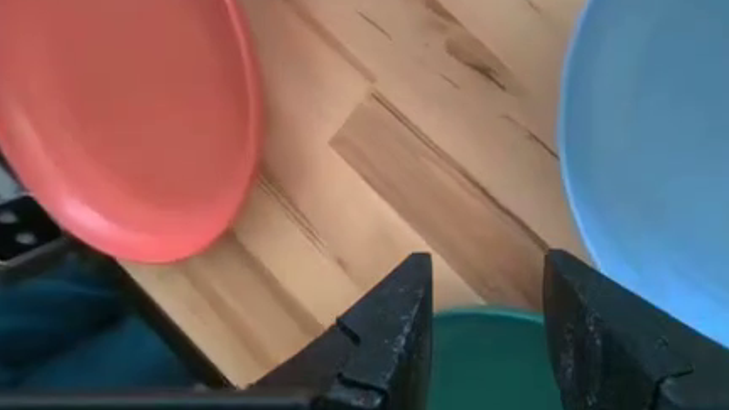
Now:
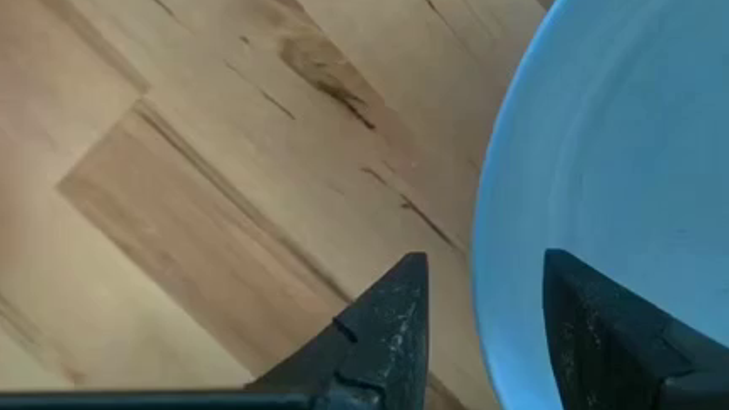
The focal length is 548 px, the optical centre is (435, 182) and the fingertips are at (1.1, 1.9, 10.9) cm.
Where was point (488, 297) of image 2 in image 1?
[579, 185]
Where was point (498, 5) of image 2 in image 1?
[575, 0]
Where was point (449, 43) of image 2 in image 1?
[547, 30]
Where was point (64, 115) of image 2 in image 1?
[333, 101]
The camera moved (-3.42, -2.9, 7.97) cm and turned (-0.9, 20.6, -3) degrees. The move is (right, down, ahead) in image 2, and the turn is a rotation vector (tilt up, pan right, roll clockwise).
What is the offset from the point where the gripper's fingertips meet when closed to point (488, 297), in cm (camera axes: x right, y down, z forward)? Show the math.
In image 1: (579, 185)
Lens distortion: small
With the camera's turn undone = (579, 185) rotated by (0.9, -20.6, 3) degrees = (379, 179)
Disparity in y = 179 - 297 = -118 px
Pixels from centre = 179 - 182 = -3 px
Depth = (focal length * move down - pixels from centre * move ahead) / disparity = (548 * (-2.9) - (-3) * 7.97) / (-118) = (-1589.2 - (-23.91)) / (-118) = -1565.29 / (-118) = 13.3 cm
Right of the camera = (x - centre x) * depth / focal length = (488 - 435) * 13.3 / 548 = 1.3 cm
Down from the camera = (y - centre y) * depth / focal length = (297 - 182) * 13.3 / 548 = 2.8 cm
Offset = (right, down, depth) - fingertips = (1.3, 2.8, 13.3) - (1.1, 1.9, 10.9) = (0.2, 0.9, 2.4) cm
Between the fingers? no
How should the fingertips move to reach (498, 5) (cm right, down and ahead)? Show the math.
In image 1: (575, 0)
Lens distortion: small
With the camera's turn undone = (575, 0) rotated by (0.9, -20.6, 3) degrees = (384, -2)
Disparity in x = 384 - 498 = -114 px
Pixels from centre = 384 - 435 = -51 px
Depth = (focal length * move right - pixels from centre * move ahead) / disparity = (548 * (-3.42) - (-51) * 7.97) / (-114) = (-1874.16 - (-406.47)) / (-114) = -1467.69 / (-114) = 12.9 cm
Right of the camera = (x - centre x) * depth / focal length = (498 - 435) * 12.9 / 548 = 1.5 cm
Down from the camera = (y - centre y) * depth / focal length = (5 - 182) * 12.9 / 548 = -4.2 cm
Offset = (right, down, depth) - fingertips = (1.5, -4.2, 12.9) - (1.1, 1.9, 10.9) = (0.4, -6.1, 2.0) cm
Between the fingers? no
